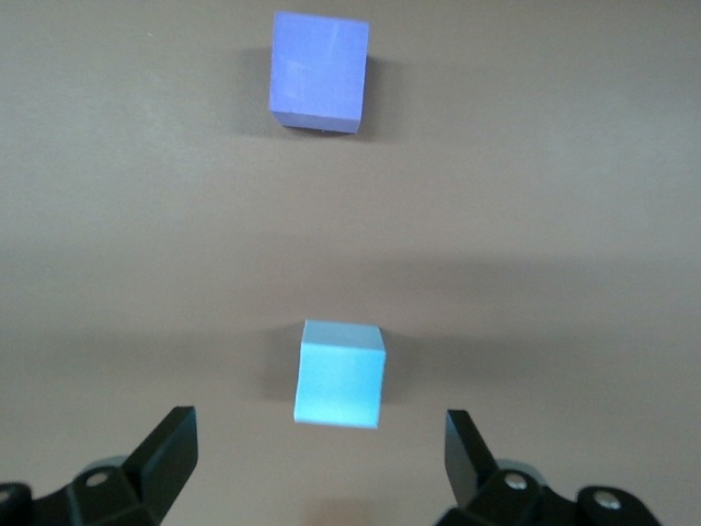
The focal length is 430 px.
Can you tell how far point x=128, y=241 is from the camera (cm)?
33.9cm

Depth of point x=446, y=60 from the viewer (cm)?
33.0cm

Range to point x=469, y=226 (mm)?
352mm

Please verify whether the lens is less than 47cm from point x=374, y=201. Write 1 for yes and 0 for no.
1

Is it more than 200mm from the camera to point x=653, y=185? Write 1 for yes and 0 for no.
1

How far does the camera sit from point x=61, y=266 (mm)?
340mm

